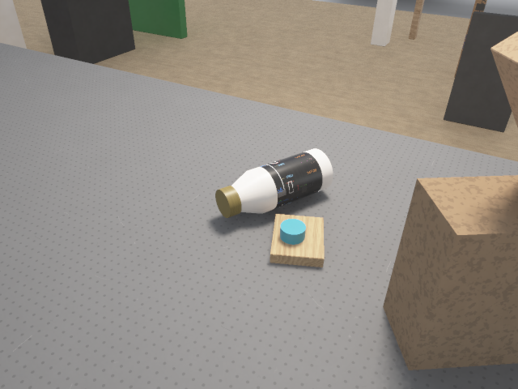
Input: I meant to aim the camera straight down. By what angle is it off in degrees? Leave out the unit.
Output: 55
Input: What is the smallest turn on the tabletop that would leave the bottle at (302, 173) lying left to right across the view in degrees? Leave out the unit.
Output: 34
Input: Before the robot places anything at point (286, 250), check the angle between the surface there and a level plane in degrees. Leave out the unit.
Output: 0
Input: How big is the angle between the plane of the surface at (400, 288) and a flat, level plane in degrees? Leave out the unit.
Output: 90
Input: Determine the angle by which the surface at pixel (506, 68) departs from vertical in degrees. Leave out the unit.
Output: 35
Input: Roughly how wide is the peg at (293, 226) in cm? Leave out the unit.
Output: 2.4
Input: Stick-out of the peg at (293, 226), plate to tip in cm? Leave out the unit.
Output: 1.2
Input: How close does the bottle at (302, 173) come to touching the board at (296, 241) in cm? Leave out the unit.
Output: 0.7
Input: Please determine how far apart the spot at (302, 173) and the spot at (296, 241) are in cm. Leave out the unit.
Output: 8.2
